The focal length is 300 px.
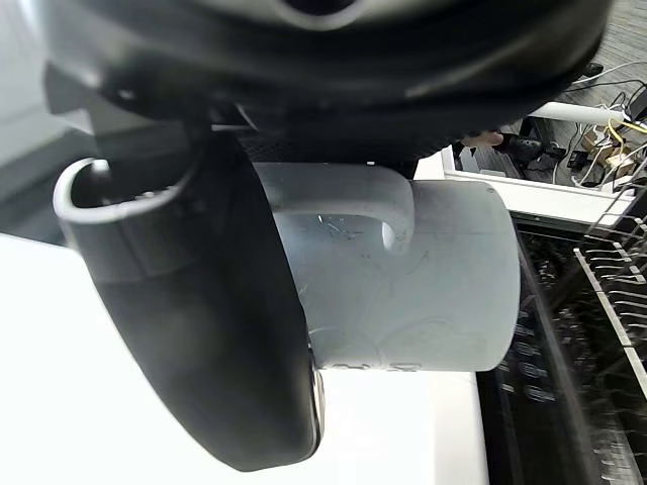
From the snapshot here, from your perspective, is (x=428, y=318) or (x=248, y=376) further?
(x=428, y=318)

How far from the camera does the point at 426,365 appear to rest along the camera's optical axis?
94 mm

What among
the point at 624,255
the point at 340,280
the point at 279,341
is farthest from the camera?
the point at 624,255

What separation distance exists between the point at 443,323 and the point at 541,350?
1.043ft

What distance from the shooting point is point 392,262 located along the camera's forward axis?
8.9 centimetres

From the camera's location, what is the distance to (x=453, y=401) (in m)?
0.250

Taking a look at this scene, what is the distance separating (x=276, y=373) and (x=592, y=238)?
1.965ft

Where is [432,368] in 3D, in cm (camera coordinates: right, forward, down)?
(3.2, 9.5, 3.8)

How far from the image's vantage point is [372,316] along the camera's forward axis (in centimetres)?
8.9

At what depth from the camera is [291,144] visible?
6.6 centimetres

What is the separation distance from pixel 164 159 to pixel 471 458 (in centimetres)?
27.5

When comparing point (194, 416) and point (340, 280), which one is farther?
point (340, 280)

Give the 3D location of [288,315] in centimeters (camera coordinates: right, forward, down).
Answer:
(-0.9, 6.7, 1.5)

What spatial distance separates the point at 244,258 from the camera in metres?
0.056

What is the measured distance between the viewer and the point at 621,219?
44.8cm

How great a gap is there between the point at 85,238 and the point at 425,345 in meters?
0.085

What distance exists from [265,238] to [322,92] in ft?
0.092

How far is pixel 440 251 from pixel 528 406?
28.1 centimetres

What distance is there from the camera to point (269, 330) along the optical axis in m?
0.062

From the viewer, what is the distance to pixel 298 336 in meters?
0.071

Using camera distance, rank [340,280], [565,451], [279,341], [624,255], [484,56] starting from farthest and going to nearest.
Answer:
1. [624,255]
2. [565,451]
3. [340,280]
4. [279,341]
5. [484,56]

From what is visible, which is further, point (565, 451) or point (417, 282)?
point (565, 451)

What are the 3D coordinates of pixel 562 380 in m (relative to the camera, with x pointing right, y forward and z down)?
(0.236, 0.304, 0.135)
